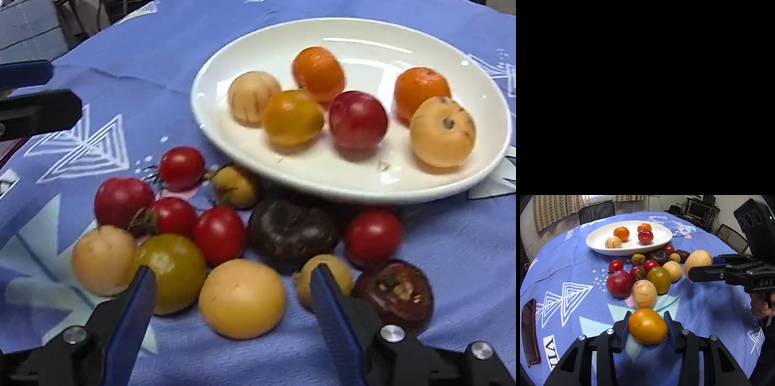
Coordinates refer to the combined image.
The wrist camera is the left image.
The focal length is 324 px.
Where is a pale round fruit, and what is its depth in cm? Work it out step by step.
Location: (241, 297)
Edges: (201, 288), (284, 312)
Apparent size = √((284 - 201)² + (312 - 288)²) = 86 px
True size ≈ 4.0 cm
Depth = focal length × true size / apparent size = 324 × 4.0 / 86 = 15.1 cm
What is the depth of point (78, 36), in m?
2.263
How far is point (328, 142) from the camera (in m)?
0.219
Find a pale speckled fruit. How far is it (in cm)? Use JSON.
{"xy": [442, 131], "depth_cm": 16.6}
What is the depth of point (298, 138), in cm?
20.2
